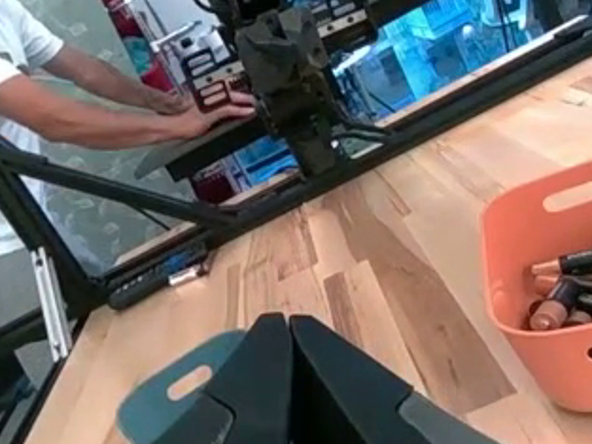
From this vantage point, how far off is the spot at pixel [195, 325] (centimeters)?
60.2 centimeters.
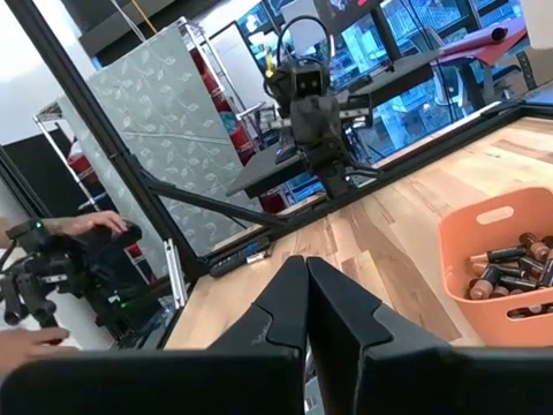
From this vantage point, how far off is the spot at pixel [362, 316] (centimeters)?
6.9 centimeters.
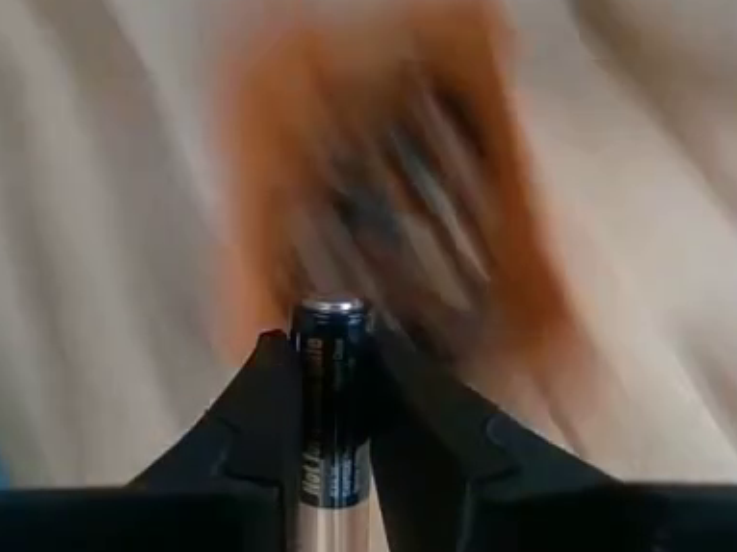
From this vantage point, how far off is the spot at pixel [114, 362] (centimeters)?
23.9 centimeters.
